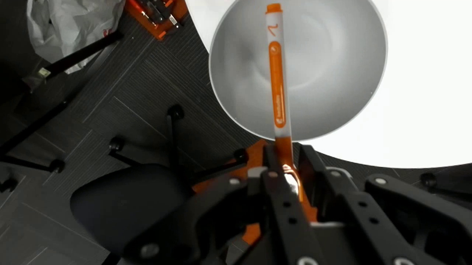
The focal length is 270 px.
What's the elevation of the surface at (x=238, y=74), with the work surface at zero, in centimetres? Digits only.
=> 3.5
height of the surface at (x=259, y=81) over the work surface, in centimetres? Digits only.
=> 1.8
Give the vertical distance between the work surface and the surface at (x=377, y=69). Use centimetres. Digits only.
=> 6.7
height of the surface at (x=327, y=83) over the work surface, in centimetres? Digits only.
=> 2.5
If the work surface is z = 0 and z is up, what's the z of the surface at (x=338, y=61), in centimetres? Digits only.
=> 1.8
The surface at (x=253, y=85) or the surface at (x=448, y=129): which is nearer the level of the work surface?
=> surface at (x=448, y=129)
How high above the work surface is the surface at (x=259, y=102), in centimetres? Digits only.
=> 3.4
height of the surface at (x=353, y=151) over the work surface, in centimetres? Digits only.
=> 0.0
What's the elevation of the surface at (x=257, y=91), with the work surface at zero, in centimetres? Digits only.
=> 2.5
